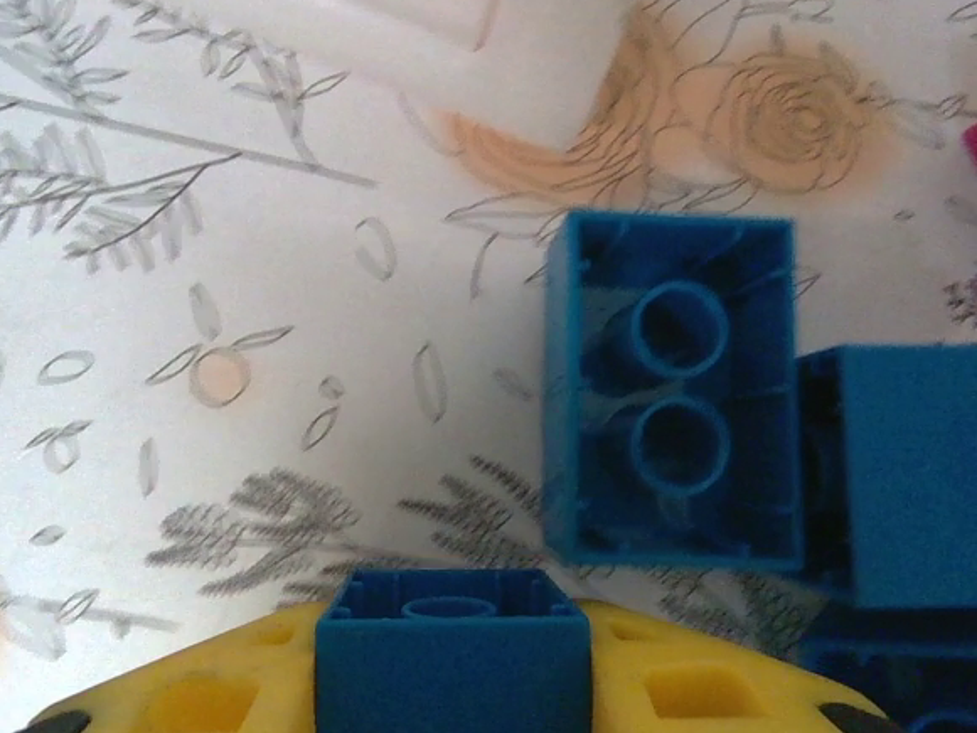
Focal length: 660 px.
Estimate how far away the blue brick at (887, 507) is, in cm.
7.8
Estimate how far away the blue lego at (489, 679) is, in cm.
7.4
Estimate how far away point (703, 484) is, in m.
0.087
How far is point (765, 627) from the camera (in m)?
0.107
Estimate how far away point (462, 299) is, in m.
0.112
